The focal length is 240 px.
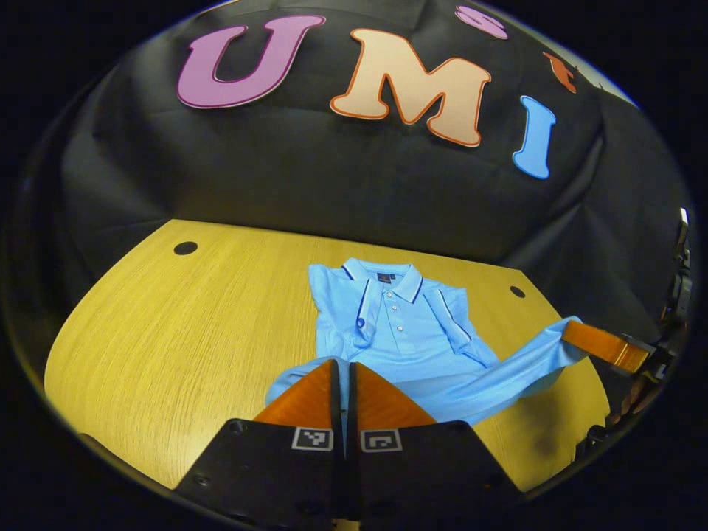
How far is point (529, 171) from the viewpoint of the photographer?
16.95 inches

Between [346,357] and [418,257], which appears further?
[418,257]

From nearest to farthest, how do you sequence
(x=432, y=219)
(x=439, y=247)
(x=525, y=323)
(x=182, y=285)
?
(x=182, y=285), (x=525, y=323), (x=432, y=219), (x=439, y=247)

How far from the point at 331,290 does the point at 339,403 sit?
0.930ft

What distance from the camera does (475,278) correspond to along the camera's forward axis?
0.521 m

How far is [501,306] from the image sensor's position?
43.7 cm

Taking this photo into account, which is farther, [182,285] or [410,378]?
[182,285]

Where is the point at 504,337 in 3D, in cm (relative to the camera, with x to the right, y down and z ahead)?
(28.2, 15.0, 35.5)

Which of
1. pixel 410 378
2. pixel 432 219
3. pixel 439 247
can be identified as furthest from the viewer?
pixel 439 247

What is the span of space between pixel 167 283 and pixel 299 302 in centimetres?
23.5

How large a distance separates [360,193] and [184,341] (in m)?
0.437

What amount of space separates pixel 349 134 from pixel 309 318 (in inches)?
14.67

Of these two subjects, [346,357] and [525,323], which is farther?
[525,323]

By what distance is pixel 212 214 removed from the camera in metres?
0.465

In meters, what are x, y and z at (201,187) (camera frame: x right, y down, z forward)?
(-0.331, -0.195, 0.411)

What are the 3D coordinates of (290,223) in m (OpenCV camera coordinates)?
(-0.142, -0.107, 0.511)

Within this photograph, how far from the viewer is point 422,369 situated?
0.275 metres

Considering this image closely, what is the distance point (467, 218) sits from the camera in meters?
0.528

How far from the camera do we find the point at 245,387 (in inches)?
8.15

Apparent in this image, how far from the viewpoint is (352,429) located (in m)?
0.070

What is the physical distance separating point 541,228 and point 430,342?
58.7 centimetres

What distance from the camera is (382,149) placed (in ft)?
1.331

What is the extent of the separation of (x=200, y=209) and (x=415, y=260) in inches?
20.85
